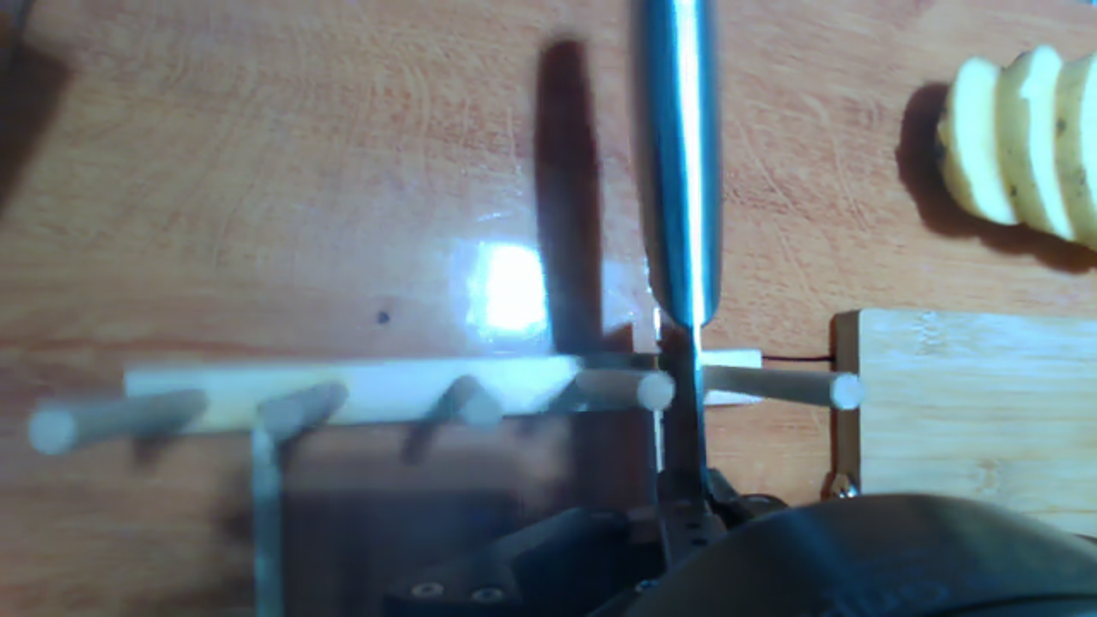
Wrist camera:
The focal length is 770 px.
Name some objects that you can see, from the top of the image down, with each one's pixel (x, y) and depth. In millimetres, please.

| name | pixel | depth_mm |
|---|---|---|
| sliced potato | [1025, 108] | 285 |
| sliced potato | [967, 137] | 287 |
| white wooden peg rack | [211, 398] | 252 |
| wooden cutting board | [1001, 410] | 292 |

